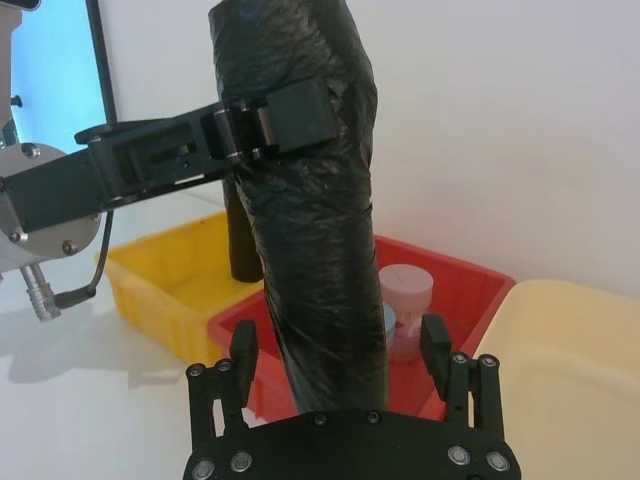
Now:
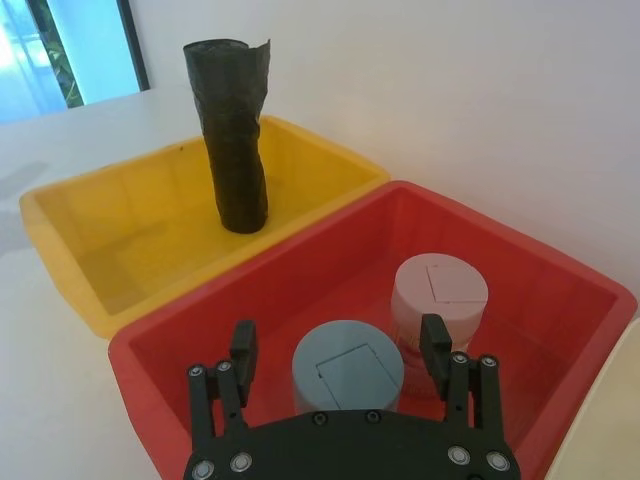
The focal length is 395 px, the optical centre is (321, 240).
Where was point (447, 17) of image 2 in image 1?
[382, 133]
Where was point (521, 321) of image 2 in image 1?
[455, 314]
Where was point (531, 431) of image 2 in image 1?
[467, 337]
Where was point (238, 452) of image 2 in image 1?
on the gripper
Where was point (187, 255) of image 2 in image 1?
[210, 299]
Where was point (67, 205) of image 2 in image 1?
[122, 262]
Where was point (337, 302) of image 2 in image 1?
hidden
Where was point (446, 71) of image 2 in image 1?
[384, 164]
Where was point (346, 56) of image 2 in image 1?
hidden
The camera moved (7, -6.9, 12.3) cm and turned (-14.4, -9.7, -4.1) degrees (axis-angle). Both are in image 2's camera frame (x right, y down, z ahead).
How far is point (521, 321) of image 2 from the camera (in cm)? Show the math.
In image 1: (455, 314)
Lens distortion: small
Without the rotation = (455, 314) rotated by (14.4, 9.7, 4.1) degrees = (529, 228)
Shift in y = 228 - 321 = -93 px
Pixels from centre = 228 - 240 = -12 px
Depth = (focal length * move down - pixels from centre * move ahead) / shift = (395 * (-6.9) - (-12) * 12.3) / (-93) = (-2725.5 - (-147.6)) / (-93) = -2577.9 / (-93) = 27.7 cm
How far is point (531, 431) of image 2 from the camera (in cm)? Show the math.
In image 1: (467, 337)
Lens distortion: small
Without the rotation = (467, 337) rotated by (14.4, 9.7, 4.1) degrees = (538, 252)
Shift in y = 252 - 431 = -179 px
Pixels from centre = 252 - 240 = 12 px
Depth = (focal length * move down - pixels from centre * move ahead) / shift = (395 * (-6.9) - 12 * 12.3) / (-179) = (-2725.5 - 147.6) / (-179) = -2873.1 / (-179) = 16.1 cm
